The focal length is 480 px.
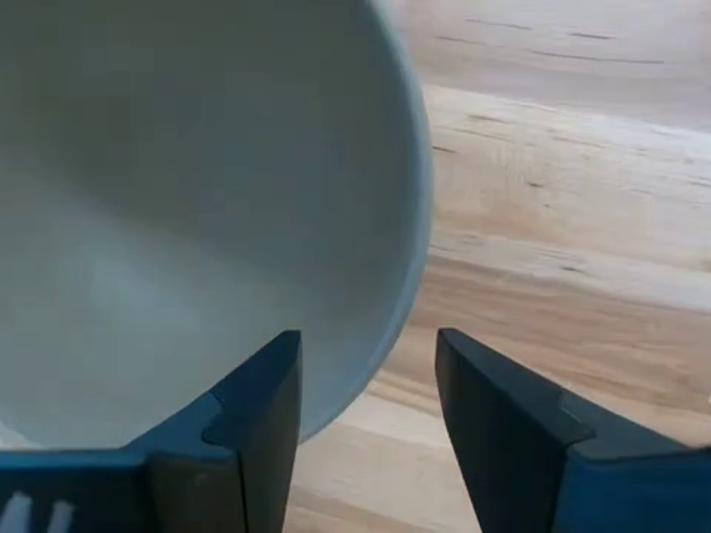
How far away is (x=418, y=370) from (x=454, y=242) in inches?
2.03

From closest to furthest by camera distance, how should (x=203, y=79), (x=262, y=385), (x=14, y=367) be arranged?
(x=262, y=385) < (x=14, y=367) < (x=203, y=79)

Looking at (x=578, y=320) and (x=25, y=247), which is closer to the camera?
(x=25, y=247)

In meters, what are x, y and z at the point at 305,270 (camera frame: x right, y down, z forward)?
(-0.018, 0.001, 0.169)

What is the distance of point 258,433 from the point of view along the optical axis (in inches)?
2.52

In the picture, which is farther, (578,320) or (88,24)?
(578,320)

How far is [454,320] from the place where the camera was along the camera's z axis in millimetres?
183

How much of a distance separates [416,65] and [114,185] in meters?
0.115

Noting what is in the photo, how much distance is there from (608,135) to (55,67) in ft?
0.597

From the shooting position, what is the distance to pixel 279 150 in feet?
0.539

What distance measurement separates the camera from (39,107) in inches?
5.88

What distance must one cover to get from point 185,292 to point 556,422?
14.1cm

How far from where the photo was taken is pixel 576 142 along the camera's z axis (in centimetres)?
16.7

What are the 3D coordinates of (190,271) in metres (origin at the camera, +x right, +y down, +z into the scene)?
(-0.062, 0.002, 0.176)

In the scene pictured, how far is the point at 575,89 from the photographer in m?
0.163

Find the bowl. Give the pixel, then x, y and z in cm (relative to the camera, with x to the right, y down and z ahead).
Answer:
[128,208], at (-8.3, -2.1, 17.1)

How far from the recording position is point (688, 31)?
0.157 metres

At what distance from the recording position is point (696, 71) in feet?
0.522
